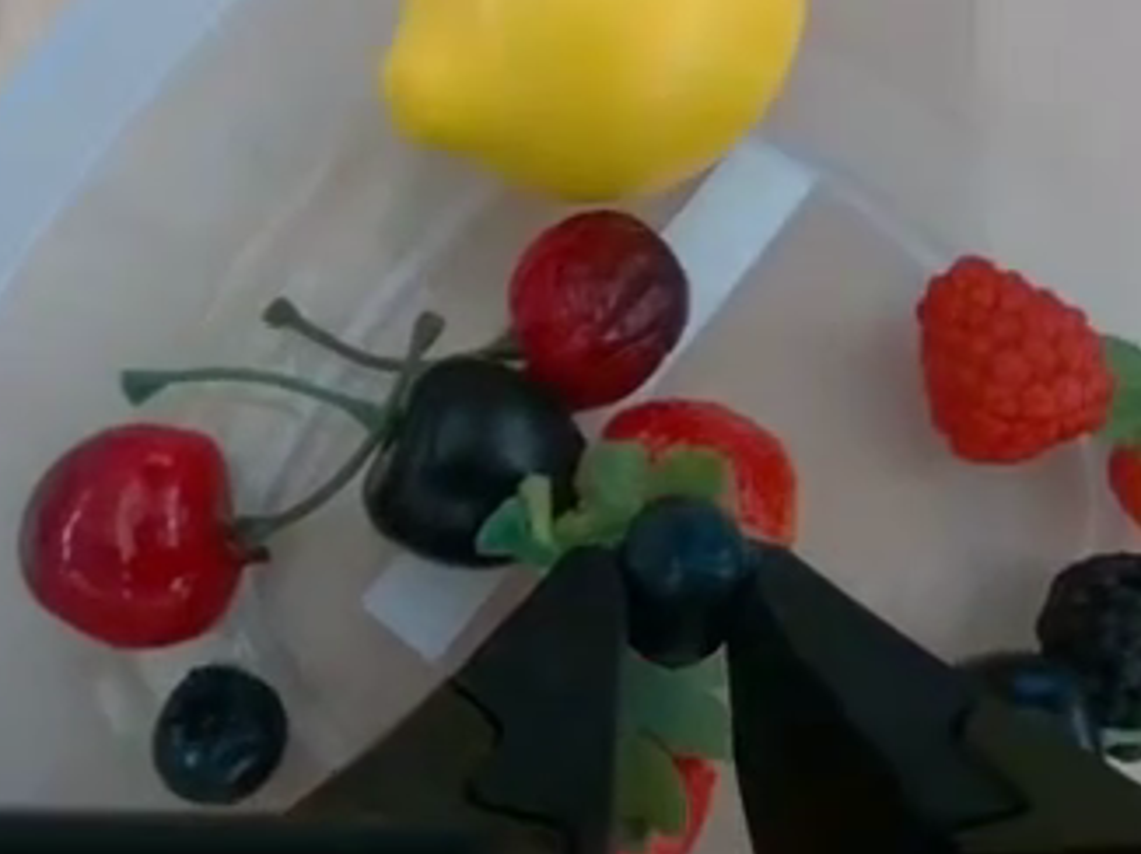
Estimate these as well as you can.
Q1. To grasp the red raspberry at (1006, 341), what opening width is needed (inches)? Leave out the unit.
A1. 0.9

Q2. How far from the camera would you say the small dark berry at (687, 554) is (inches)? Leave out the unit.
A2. 3.9

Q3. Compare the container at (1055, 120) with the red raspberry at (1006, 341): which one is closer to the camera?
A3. red raspberry

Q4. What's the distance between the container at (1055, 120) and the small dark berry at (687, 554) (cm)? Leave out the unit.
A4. 12.1

